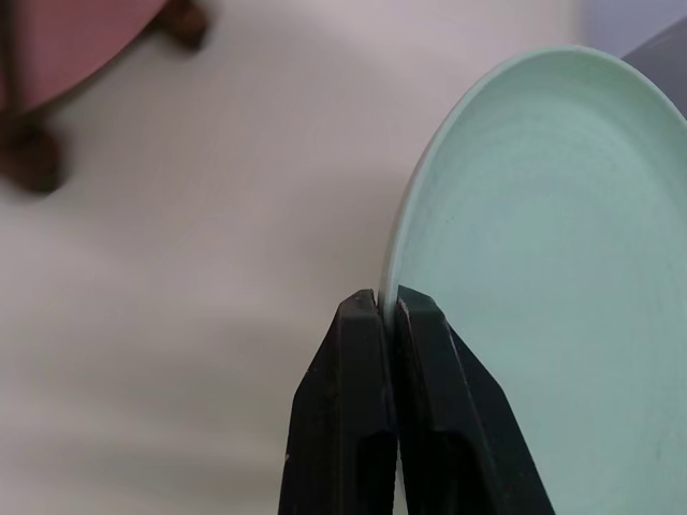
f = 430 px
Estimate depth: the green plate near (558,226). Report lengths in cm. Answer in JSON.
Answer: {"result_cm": 14.7}
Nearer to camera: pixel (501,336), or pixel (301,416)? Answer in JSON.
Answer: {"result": "pixel (301,416)"}
